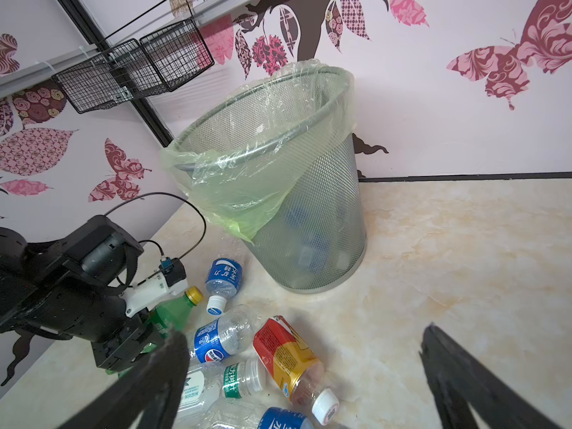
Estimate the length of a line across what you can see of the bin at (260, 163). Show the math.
True size ≈ 35.8 cm
Edges: (237, 92), (360, 260)
Apparent size = √((360 - 237)² + (260 - 92)²) = 208 px
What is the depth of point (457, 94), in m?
0.461
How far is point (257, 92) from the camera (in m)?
0.437
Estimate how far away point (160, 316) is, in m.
0.386
